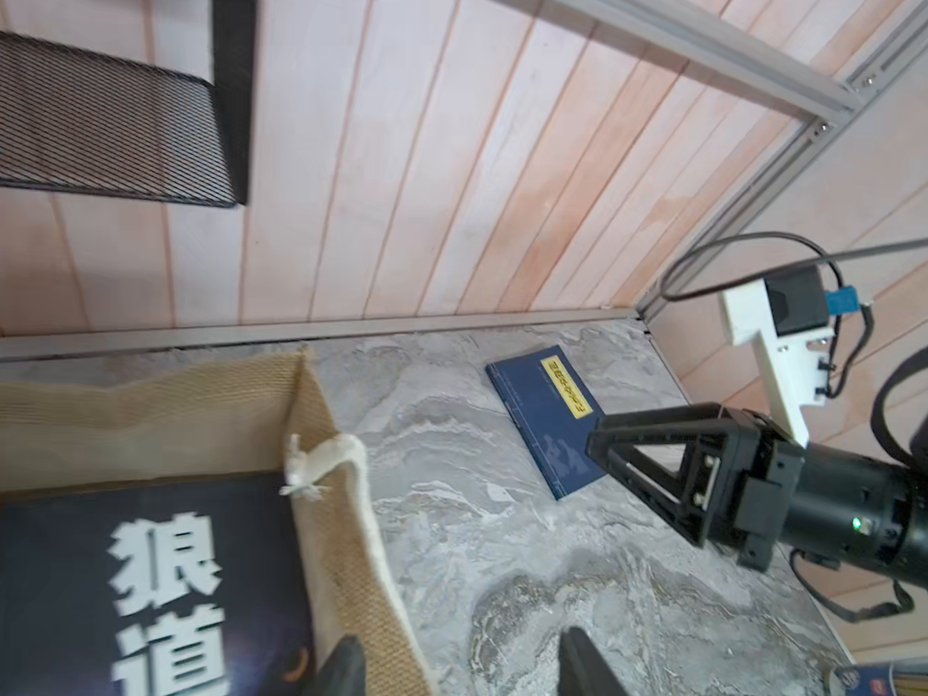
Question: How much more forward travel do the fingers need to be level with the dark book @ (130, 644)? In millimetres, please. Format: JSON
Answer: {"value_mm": 91}

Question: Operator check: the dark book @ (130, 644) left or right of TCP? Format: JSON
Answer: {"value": "left"}

